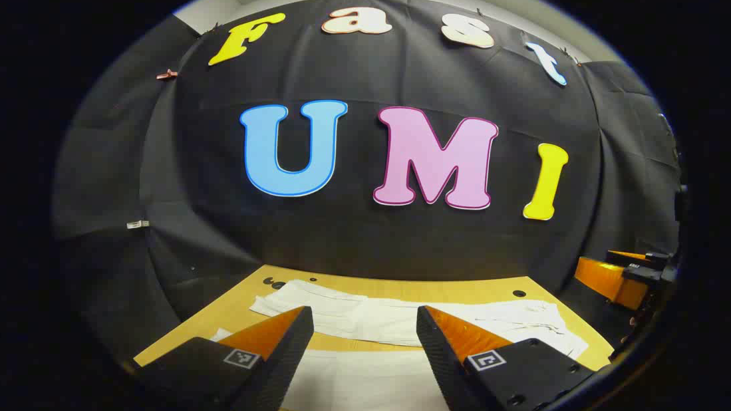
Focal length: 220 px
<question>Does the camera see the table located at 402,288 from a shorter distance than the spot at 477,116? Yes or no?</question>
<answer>No</answer>
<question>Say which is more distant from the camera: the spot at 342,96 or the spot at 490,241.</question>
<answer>spot at 490,241</answer>
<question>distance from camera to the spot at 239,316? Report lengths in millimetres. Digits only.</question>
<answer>435</answer>
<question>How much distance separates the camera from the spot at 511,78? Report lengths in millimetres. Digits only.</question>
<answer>433</answer>
